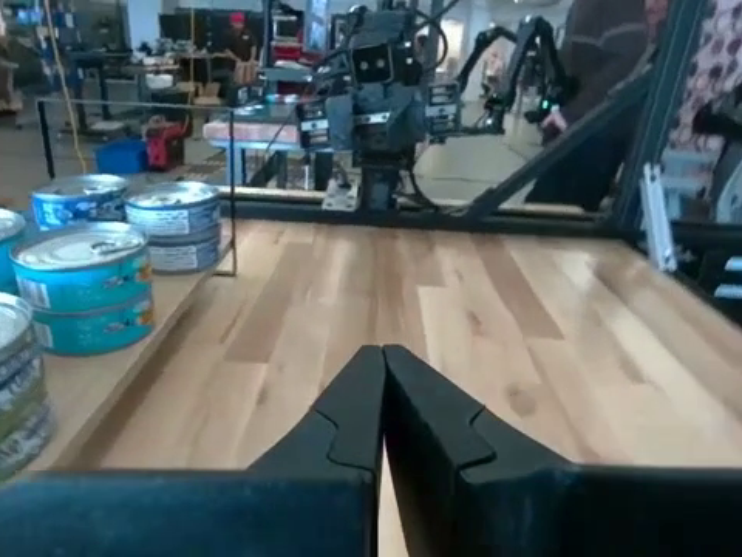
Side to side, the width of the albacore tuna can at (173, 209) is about 78 millimeters.
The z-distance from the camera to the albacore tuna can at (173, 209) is 432 millimeters.
